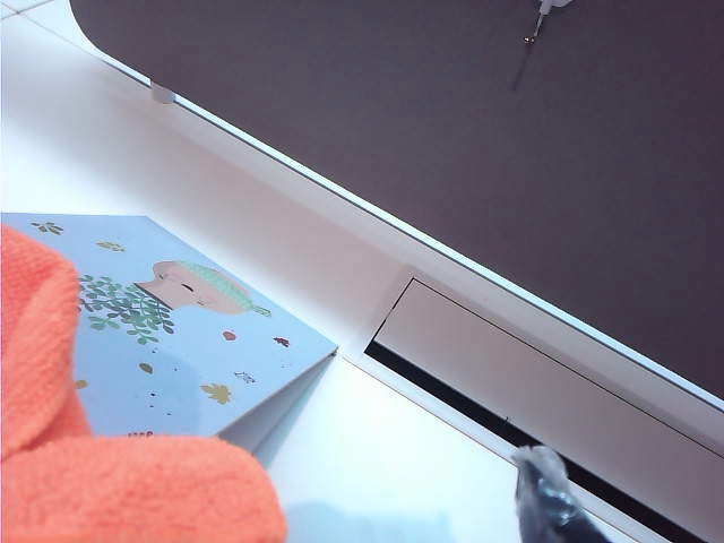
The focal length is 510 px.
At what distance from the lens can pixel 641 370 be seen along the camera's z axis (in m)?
0.458

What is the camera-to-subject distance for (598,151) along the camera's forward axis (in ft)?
1.125

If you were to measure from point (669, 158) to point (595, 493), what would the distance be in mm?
241

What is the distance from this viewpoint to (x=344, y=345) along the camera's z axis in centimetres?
40.6

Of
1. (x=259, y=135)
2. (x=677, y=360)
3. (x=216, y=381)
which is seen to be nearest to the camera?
(x=216, y=381)

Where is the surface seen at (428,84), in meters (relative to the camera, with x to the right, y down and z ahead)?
(0.043, -0.134, 0.371)

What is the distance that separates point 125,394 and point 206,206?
0.272 metres

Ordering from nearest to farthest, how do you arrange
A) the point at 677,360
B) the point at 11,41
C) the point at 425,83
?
the point at 425,83, the point at 677,360, the point at 11,41

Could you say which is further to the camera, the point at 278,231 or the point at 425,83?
the point at 278,231

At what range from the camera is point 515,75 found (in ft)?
1.108

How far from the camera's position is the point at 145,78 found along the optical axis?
1.794 feet

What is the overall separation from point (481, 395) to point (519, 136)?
0.199 meters

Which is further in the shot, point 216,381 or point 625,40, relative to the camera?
point 625,40

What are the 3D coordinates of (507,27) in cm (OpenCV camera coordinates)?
(8.6, -15.0, 32.1)

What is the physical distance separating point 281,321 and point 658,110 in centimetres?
28.5

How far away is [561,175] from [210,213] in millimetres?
292

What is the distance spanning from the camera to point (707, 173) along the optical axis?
0.320m

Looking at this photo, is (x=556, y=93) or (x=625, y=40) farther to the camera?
(x=556, y=93)

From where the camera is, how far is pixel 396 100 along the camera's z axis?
1.287ft

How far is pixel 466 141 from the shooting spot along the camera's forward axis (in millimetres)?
387

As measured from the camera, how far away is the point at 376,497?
34.2cm

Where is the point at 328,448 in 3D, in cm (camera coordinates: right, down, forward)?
(-2.7, 12.3, 35.4)

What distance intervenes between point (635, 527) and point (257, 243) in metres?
0.364
